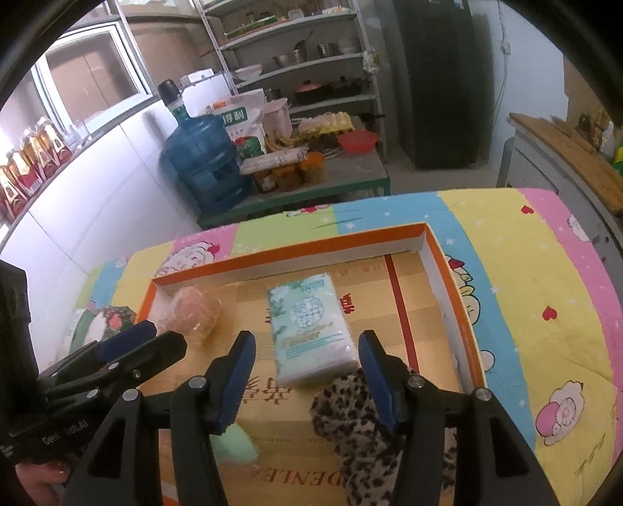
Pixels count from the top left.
Depth comparison of pixel (461, 285) and pixel (269, 231): the farther is pixel (269, 231).
The range from the camera to pixel (405, 396) is 0.069 m.
Taking depth into account, pixel (131, 328) and pixel (329, 249) are 0.186 m apart.
